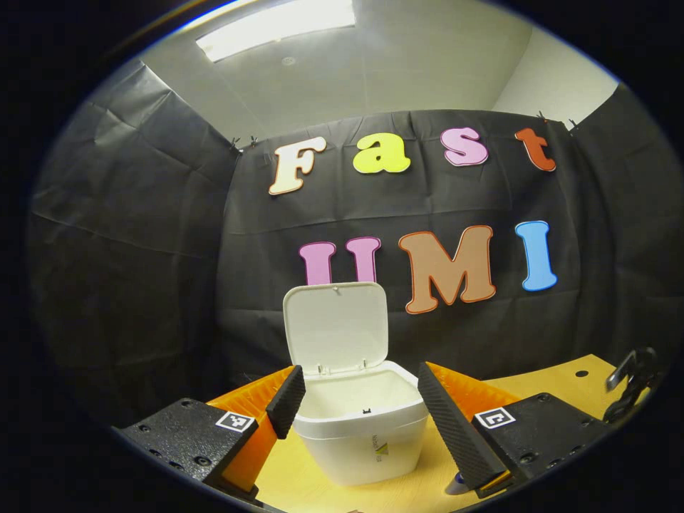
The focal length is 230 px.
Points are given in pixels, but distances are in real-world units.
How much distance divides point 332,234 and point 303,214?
16.3 cm

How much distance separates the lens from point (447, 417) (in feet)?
0.24

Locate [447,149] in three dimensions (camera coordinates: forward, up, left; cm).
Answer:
(74.4, 49.6, -41.3)

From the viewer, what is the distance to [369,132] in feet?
2.86

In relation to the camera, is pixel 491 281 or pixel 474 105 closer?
pixel 491 281

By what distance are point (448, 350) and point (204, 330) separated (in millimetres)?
931

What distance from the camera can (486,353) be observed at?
0.59 meters

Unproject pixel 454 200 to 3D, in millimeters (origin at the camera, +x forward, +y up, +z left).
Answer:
(703, 227, -394)

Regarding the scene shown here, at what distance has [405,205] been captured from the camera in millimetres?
761

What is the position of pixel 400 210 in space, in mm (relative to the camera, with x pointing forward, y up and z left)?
(764, 185, -203)

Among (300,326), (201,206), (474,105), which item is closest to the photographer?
(300,326)

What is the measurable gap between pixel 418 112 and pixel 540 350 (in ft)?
4.07

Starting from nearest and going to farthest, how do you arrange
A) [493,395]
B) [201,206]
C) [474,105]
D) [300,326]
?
[493,395]
[300,326]
[201,206]
[474,105]

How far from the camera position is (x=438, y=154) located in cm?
74.9

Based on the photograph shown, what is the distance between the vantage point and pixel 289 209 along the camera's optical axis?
89.6 cm

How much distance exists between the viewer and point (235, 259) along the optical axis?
89.9 centimetres

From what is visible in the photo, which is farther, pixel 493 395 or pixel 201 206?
pixel 201 206

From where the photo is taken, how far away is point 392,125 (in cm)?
84.5

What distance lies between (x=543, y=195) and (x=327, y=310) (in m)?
0.83

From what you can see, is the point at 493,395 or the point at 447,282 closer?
the point at 493,395

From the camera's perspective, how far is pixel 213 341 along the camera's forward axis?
2.578ft

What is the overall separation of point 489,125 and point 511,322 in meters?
0.91

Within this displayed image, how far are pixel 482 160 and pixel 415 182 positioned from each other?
302 mm
